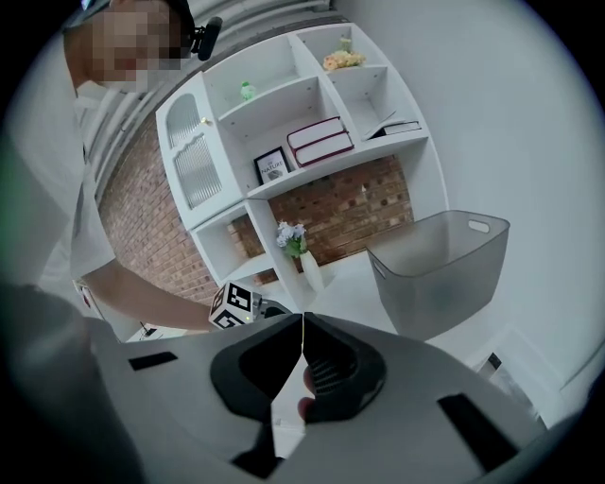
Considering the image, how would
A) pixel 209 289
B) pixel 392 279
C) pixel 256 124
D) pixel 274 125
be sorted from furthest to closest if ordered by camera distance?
pixel 209 289, pixel 274 125, pixel 256 124, pixel 392 279

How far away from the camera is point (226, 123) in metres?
0.405

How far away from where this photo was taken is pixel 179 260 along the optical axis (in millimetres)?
917

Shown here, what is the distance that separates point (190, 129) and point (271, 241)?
55.5cm

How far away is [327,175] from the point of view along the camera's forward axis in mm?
684

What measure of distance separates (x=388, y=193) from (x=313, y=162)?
515mm

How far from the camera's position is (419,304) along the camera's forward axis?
21.6cm

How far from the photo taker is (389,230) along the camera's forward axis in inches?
29.02

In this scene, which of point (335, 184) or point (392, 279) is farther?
point (335, 184)

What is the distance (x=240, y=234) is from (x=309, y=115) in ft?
2.424

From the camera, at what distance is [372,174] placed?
662mm

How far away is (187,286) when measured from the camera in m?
0.983

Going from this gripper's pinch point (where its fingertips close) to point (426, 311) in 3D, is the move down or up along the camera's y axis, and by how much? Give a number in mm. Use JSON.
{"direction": "down", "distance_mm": 81}

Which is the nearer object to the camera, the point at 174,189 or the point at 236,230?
the point at 174,189

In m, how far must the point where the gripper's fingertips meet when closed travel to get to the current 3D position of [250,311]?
0.186

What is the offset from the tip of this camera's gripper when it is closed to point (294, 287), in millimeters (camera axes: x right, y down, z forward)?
(-31, 138, 510)

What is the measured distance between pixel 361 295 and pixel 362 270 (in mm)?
181

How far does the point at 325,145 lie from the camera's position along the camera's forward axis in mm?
362

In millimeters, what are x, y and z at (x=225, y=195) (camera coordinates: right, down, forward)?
(-261, -166, 433)

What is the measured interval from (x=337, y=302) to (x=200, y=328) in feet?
1.571

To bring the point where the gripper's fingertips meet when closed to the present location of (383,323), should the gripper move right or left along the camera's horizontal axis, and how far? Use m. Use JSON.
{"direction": "right", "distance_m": 0.253}

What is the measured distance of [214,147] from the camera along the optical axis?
38.9 centimetres

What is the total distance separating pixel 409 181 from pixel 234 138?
2.690ft

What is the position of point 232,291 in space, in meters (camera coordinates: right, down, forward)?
(-0.135, 0.090, 0.249)

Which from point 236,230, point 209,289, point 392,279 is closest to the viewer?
point 392,279

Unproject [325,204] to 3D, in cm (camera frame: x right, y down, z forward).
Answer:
(11.8, -20.9, 72.8)

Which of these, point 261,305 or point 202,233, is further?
point 202,233
